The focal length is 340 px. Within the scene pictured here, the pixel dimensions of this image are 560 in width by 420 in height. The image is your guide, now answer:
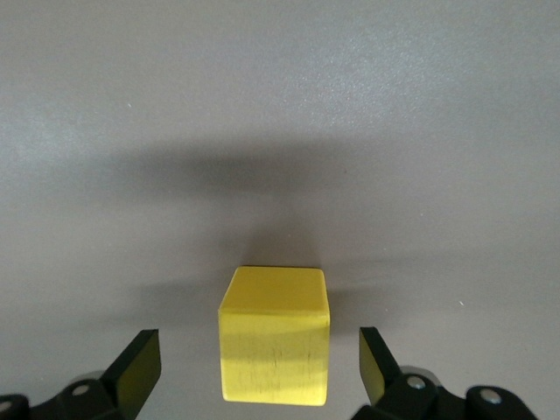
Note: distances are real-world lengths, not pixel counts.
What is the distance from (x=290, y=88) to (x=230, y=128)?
0.120ft

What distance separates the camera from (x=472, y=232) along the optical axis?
18.0cm

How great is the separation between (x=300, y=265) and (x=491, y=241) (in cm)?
10.4

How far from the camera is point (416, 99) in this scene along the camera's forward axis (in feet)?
0.544

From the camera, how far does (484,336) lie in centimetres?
19.4

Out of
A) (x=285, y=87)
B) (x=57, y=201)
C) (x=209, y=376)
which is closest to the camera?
(x=285, y=87)

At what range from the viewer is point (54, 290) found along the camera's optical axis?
0.205 m

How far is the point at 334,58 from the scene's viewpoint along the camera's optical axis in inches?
6.44

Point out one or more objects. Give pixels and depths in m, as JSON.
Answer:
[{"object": "block", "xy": [276, 346], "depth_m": 0.151}]

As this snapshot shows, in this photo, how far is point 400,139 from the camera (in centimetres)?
17.1

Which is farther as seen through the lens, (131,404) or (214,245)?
(214,245)

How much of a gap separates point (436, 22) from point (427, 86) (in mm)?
28

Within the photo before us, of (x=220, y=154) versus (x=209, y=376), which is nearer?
(x=220, y=154)

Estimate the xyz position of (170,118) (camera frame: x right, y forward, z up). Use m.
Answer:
(-0.058, 0.176, 0.048)

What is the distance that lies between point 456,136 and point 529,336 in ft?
0.409

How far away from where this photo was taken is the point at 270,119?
0.173 m

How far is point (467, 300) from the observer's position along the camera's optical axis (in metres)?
0.190

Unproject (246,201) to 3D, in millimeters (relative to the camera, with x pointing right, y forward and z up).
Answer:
(-19, 184, 5)
